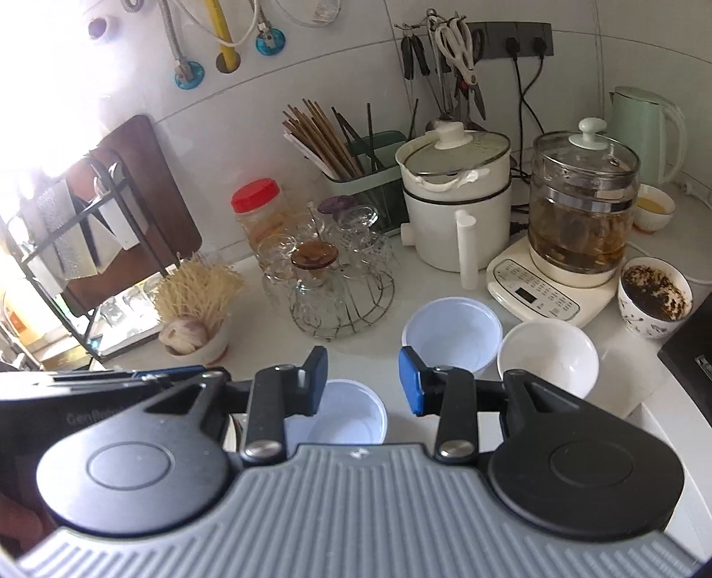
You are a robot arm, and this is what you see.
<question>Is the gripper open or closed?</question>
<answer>It is open.</answer>
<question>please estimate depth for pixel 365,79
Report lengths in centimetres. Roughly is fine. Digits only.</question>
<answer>54</answer>
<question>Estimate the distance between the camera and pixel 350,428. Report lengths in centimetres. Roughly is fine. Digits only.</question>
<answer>35</answer>
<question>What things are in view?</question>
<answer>Bowls, a glass kettle on a white base, a white pot with a lid, glasses on a wire rack, chopsticks, scissors, a red-lidded jar, a knife rack, a cutting board and a light green kettle.</answer>
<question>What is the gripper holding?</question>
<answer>Nothing.</answer>
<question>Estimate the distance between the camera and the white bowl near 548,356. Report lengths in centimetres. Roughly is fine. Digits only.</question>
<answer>35</answer>
